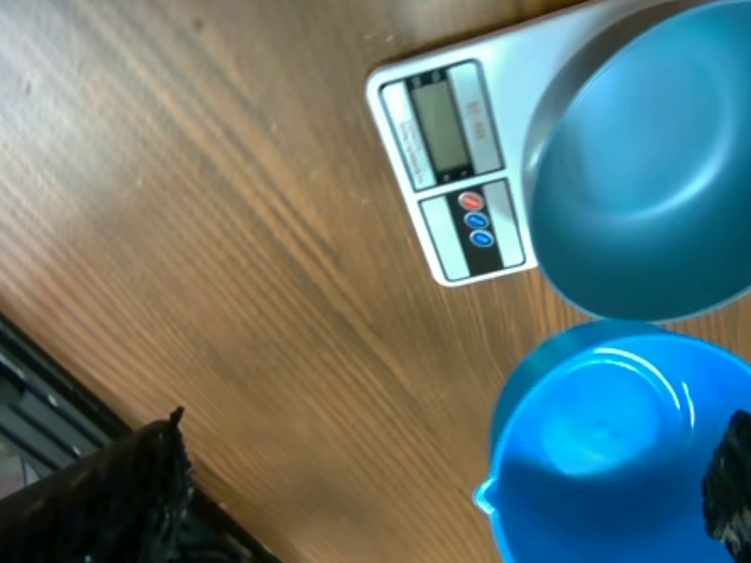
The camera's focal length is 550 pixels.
Would a move to the left bring the gripper in line with the blue bowl @ (711, 141)? (yes/no)
No.
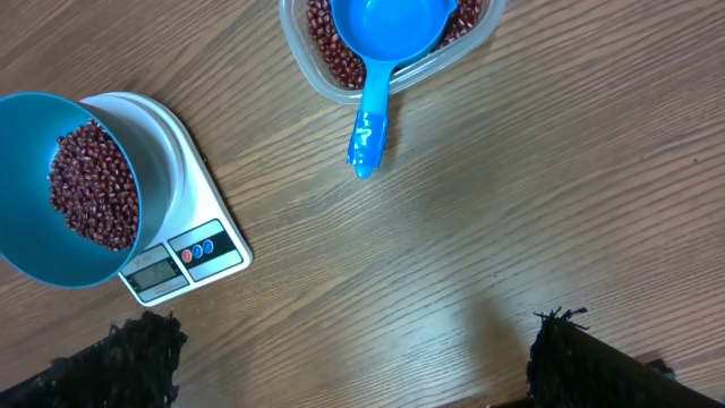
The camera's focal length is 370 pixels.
Would a move to the left bring the gripper in line with the bowl @ (53, 255)? (yes/no)
Yes.
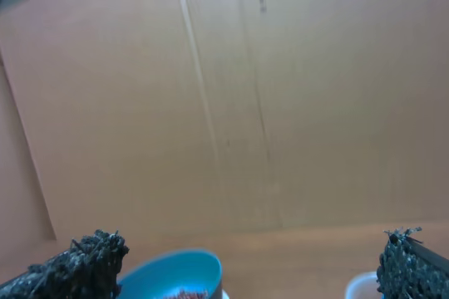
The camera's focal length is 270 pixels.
Would a move to the left bring the gripper in line with the round deep blue bowl @ (185, 270)? (yes/no)
Yes.
